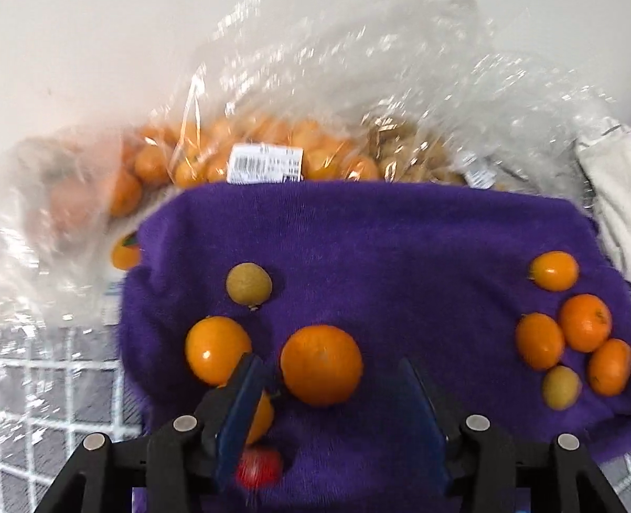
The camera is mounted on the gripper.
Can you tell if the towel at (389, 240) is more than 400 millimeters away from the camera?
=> No.
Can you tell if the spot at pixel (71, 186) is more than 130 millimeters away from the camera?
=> Yes.
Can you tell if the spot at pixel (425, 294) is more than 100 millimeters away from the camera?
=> Yes.
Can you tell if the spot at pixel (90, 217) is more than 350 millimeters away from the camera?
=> No.
